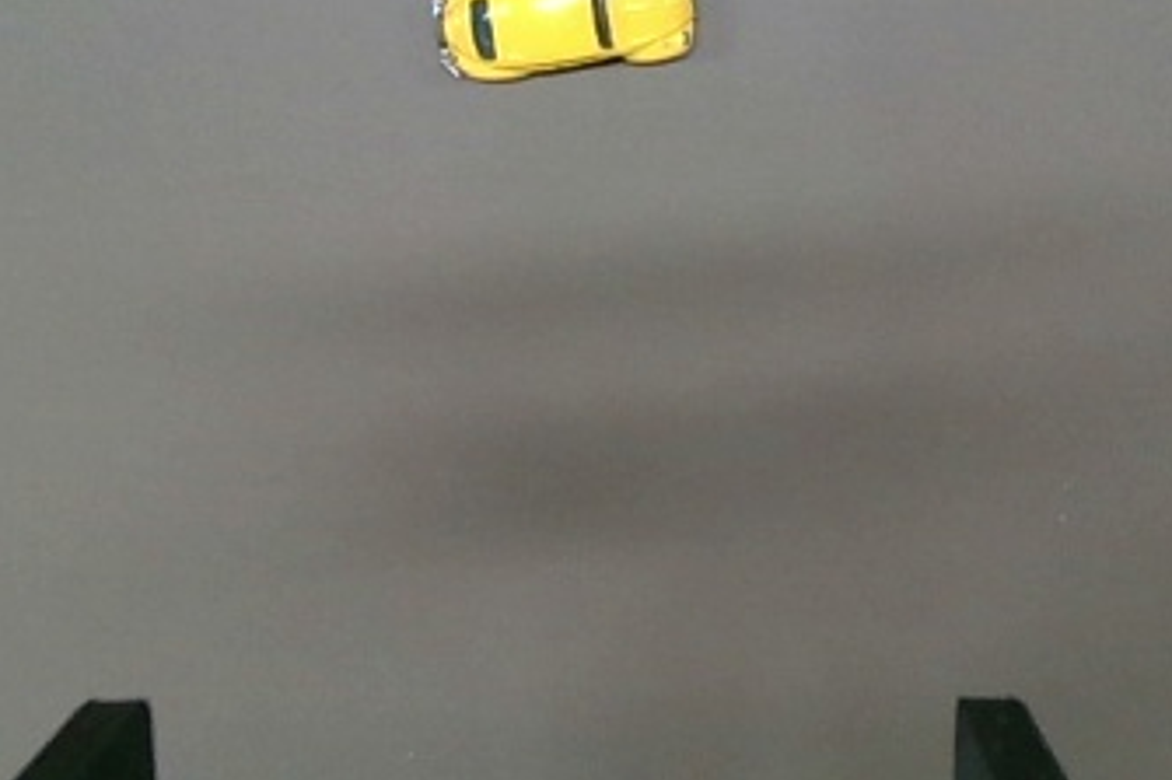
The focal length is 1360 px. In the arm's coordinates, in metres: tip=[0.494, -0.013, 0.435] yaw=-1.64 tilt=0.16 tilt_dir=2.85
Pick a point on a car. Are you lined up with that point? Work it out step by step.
Car: at (599, 8)
Where the gripper would land: (655, 107)
Error right in the picture ~ -0.021 m
Error up in the picture ~ 0.046 m
Picture right, in the arm's axes = (cos(yaw), sin(yaw)) = (cos(-1.64), sin(-1.64)) = (-0.069, -0.998)
Picture up, in the arm's axes = (-sin(yaw), cos(yaw)) = (0.998, -0.069)
Move = error right * picture right + error up * picture up = -0.021 * (-0.069, -0.998) + 0.046 * (0.998, -0.069) = (0.047, 0.018) m
Target = tip + move = (0.494, -0.013) + (0.047, 0.018) = (0.541, 0.005) m
Length of the move = sqrt(0.047**2 + 0.018**2) = 0.050 m
Lined up (within 0.02 m)? 0.050 >= 0.02, so no
